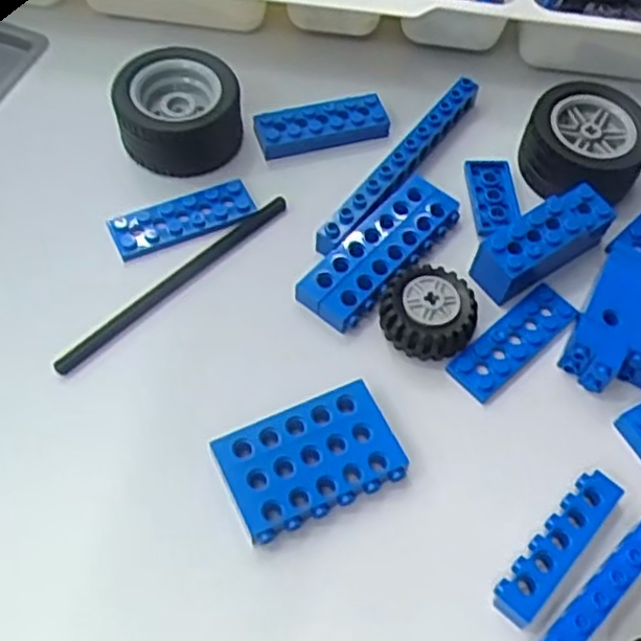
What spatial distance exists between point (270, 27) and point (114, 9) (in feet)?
0.205

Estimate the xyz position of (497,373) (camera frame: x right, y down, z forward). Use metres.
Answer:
(0.055, 0.017, 0.233)

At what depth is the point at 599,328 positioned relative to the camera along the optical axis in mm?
227

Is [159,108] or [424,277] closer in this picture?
[424,277]

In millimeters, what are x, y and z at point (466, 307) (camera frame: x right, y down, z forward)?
(45, -4, 232)

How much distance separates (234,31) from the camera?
315mm

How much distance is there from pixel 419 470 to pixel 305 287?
0.067 meters

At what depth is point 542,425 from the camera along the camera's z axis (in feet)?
0.744

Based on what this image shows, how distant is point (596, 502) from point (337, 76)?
0.620 ft

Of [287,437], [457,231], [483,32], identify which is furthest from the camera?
[483,32]

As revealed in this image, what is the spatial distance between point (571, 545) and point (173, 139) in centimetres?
17.7

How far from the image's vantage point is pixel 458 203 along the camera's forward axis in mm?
264

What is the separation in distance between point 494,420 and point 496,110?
0.445 ft

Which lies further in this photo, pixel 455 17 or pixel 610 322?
pixel 455 17

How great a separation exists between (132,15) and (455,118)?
137 millimetres

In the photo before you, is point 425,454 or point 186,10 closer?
point 425,454

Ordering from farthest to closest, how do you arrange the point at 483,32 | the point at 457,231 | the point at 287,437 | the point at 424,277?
1. the point at 483,32
2. the point at 457,231
3. the point at 424,277
4. the point at 287,437

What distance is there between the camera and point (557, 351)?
0.240 meters

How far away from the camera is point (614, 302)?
0.765ft

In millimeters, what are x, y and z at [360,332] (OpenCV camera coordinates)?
(13, 4, 241)

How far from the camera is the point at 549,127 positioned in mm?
269

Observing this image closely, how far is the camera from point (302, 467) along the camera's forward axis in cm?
20.7

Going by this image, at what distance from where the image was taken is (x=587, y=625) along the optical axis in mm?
189
